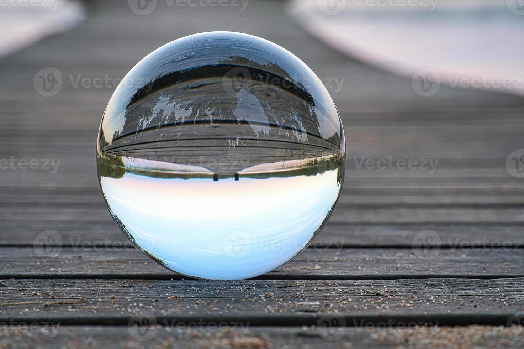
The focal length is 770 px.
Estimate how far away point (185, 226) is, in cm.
24.6
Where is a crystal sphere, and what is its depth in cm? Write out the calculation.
Location: (220, 155)
Endpoints: (107, 107), (333, 203)
Span in pixels = √((333 - 107)² + (203 - 107)²) = 246 px
True span ≈ 7.9 cm
Distance from the camera = focal length × true span / span in pixels = 770 × 7.9 / 246 = 24.7 cm
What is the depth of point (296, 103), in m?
0.251
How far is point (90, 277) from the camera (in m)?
0.282
